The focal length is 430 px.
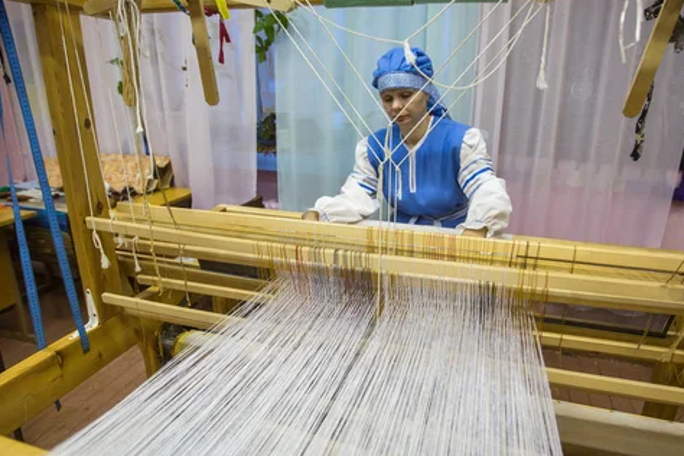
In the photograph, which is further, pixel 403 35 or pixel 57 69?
pixel 403 35

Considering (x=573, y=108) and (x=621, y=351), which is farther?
(x=573, y=108)

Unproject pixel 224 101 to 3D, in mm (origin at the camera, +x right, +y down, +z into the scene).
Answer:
(-696, -756, 2595)

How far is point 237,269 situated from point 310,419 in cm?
78

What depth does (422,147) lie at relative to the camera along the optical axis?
61.4 inches

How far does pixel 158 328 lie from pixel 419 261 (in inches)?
33.9

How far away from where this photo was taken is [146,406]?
0.74 meters

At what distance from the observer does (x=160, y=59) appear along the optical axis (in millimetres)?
2651

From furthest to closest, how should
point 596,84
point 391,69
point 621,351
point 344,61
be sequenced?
1. point 344,61
2. point 596,84
3. point 391,69
4. point 621,351

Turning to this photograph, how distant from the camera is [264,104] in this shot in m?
2.59

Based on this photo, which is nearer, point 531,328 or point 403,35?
point 531,328

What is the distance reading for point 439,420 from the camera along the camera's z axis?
684 mm

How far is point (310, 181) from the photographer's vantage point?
2.52 m

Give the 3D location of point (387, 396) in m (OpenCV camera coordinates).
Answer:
(0.08, 0.29, 0.74)

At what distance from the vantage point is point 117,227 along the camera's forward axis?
1071 mm

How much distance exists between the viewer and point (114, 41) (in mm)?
2757

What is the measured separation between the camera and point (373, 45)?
84.0 inches

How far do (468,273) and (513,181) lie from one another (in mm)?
1488

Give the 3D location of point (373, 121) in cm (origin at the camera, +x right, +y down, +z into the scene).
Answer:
(17, -57, 229)

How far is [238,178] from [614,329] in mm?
2203

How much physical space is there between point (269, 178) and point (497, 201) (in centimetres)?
190

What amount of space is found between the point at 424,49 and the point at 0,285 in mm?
2594

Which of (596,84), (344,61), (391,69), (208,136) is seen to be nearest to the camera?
(391,69)
